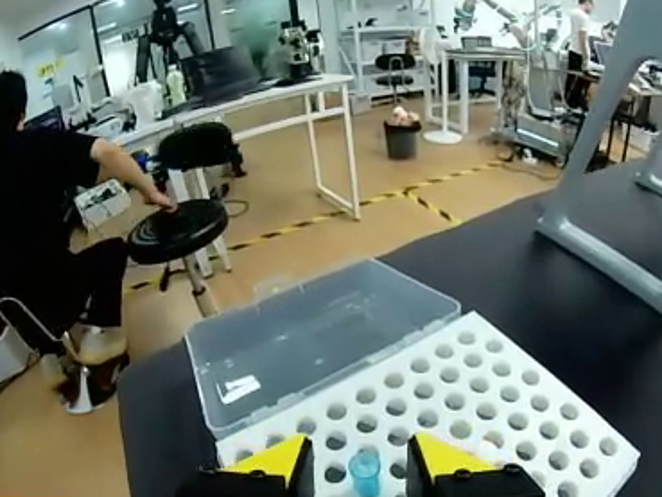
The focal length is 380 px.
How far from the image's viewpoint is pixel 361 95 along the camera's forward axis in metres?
4.021

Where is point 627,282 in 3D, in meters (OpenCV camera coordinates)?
(0.251, 0.021, 0.253)

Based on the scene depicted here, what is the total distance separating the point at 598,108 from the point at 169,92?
1.561 metres

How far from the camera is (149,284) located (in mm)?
1799

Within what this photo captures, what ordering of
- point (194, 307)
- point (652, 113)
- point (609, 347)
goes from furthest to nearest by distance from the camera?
point (652, 113) → point (194, 307) → point (609, 347)

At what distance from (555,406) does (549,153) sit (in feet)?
9.334

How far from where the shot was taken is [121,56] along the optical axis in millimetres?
4255

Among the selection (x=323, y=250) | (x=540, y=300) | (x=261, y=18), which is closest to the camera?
(x=540, y=300)

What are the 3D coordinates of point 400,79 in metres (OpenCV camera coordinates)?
(0.558, -1.429, 2.942)

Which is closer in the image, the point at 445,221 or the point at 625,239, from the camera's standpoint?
the point at 625,239

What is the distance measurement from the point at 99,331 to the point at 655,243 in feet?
5.201

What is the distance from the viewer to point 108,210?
261.3cm

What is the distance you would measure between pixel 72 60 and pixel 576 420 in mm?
5929

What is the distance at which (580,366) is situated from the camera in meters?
0.201

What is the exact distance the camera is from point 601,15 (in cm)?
361.2

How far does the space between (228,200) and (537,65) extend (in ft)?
8.311

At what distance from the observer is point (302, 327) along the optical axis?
0.240 meters

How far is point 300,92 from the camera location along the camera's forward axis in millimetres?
1503

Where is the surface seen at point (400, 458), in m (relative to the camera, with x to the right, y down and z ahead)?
(0.023, 0.071, 0.114)

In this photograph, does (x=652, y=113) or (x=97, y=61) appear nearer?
(x=652, y=113)

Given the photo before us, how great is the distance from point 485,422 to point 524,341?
0.132 metres

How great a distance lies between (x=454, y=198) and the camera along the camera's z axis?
2.091 meters

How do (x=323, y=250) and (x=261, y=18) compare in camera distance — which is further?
(x=261, y=18)
